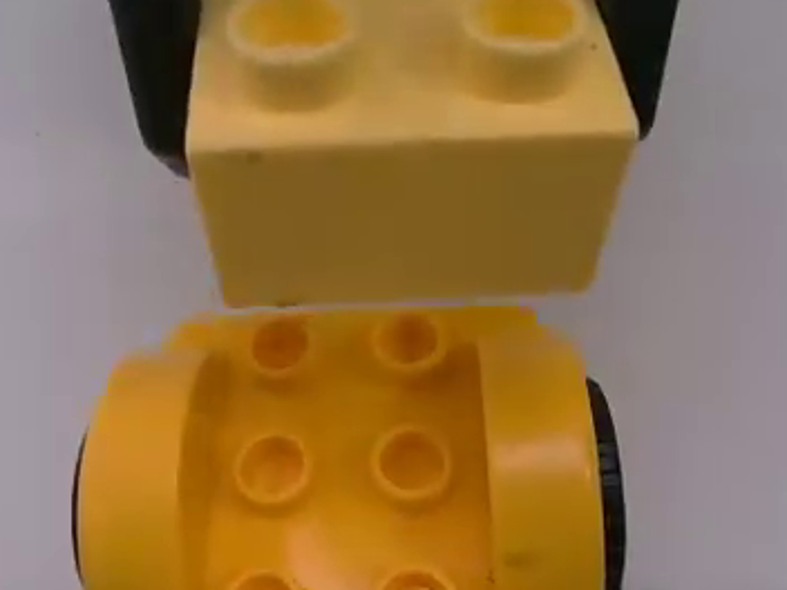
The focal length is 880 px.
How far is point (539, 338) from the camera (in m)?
0.104
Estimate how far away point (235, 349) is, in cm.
11.3
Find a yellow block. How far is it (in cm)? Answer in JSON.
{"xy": [403, 211], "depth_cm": 6.7}
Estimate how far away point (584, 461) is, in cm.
9.1
